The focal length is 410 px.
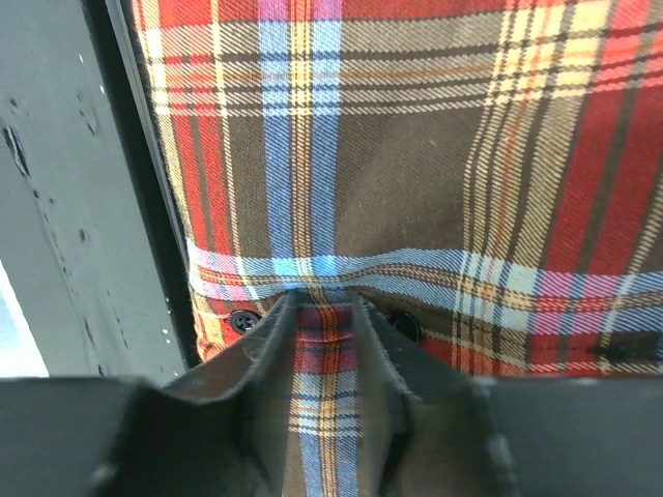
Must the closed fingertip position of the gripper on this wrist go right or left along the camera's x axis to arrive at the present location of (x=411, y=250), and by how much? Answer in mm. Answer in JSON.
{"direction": "right", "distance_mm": 26}

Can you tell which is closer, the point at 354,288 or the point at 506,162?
the point at 506,162

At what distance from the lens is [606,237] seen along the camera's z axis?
0.10 meters

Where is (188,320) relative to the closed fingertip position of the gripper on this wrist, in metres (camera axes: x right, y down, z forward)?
(-0.070, 0.016, 0.058)

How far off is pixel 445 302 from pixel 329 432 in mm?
64

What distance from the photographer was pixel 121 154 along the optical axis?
181mm

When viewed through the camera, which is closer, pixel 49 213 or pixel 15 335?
pixel 49 213

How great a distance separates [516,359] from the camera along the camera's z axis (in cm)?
11.3

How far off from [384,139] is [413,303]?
0.166 feet

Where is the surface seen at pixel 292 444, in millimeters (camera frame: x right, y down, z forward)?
(-13, 69, 143)

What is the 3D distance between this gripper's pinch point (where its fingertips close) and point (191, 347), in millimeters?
99

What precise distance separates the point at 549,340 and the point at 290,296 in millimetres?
79

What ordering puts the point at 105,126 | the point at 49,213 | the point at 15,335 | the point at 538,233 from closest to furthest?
the point at 538,233 → the point at 105,126 → the point at 49,213 → the point at 15,335

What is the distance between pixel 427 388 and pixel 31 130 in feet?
0.71

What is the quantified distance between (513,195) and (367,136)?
4.1cm

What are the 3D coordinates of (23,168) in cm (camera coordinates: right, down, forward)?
(-15.3, -4.1, 20.0)

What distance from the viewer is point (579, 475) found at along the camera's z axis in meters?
0.03

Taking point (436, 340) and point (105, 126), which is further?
point (105, 126)

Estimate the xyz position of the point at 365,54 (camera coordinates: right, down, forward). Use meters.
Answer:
(0.009, -0.051, 0.106)

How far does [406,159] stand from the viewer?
0.11 m

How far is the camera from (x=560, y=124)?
0.307ft

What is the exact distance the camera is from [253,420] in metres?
0.07

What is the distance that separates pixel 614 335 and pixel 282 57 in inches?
4.47

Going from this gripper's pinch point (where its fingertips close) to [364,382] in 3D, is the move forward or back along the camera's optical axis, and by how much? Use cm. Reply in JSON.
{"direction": "back", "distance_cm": 4.1}

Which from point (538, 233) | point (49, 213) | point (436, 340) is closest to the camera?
point (538, 233)

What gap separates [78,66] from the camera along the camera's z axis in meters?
0.17

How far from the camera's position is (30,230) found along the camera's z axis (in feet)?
0.71
